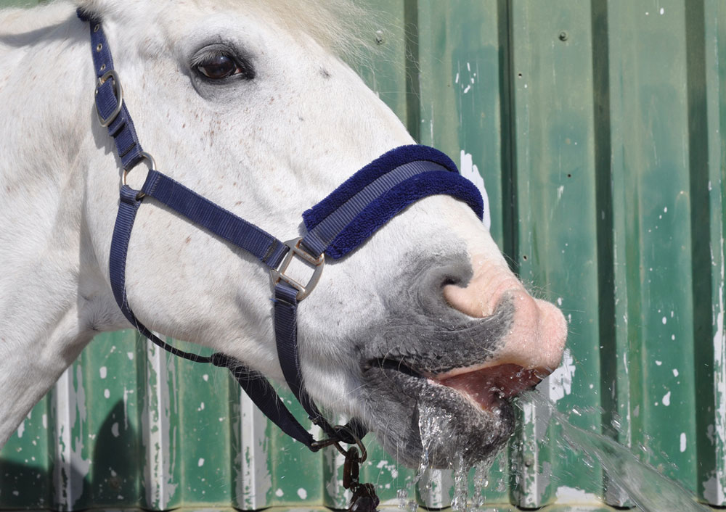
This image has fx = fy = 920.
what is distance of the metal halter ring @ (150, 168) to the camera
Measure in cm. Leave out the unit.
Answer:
93.7
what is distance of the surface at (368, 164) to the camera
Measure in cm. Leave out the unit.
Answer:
88.6
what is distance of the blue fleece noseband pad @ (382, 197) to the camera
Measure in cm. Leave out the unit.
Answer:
86.0
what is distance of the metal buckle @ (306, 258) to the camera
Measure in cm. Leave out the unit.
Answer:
88.0
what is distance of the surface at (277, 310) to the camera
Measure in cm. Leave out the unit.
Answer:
89.4
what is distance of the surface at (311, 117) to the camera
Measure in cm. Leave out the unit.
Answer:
90.3
